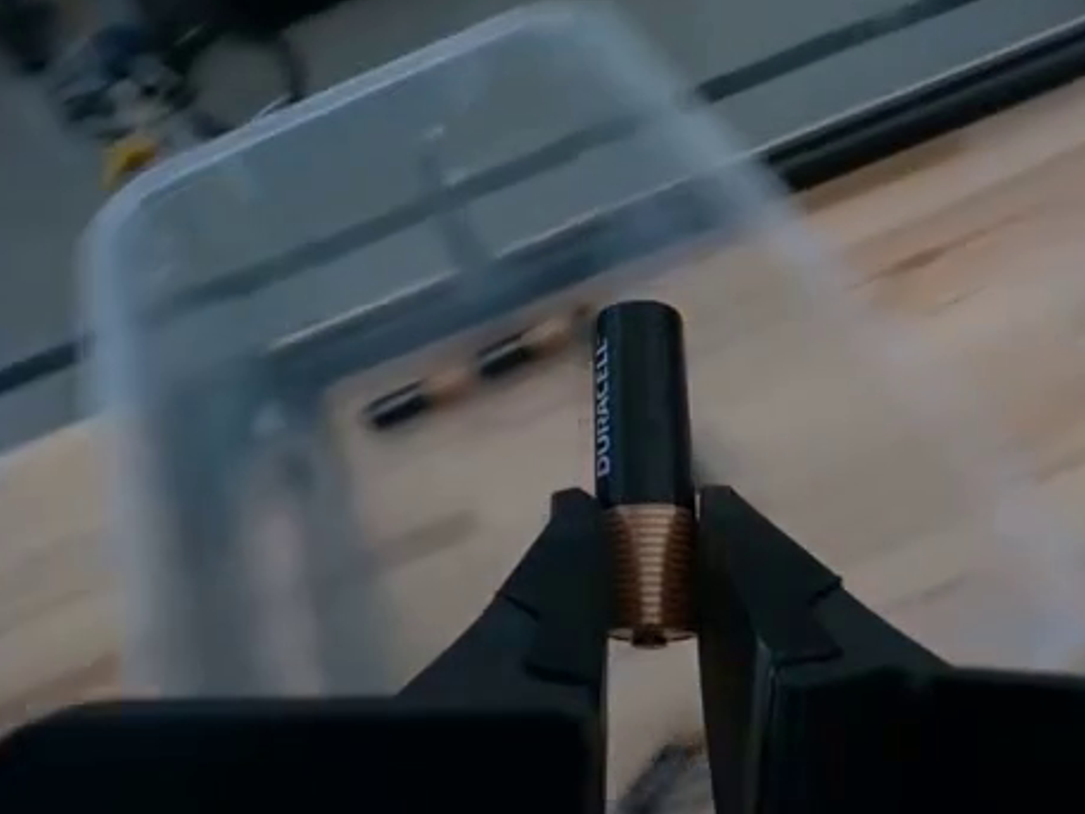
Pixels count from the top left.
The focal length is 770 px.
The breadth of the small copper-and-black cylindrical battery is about 12 millimetres.
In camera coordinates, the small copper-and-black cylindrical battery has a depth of 99 millimetres.
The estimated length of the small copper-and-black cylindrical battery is 46 millimetres.
